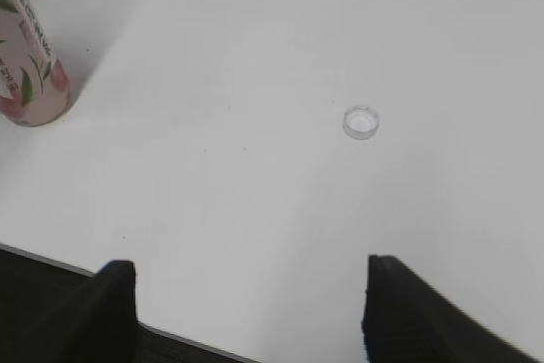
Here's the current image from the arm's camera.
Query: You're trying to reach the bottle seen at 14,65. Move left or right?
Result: left
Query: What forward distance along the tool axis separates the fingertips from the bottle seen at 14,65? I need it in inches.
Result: 11.2 inches
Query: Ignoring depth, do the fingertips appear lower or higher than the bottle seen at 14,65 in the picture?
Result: lower
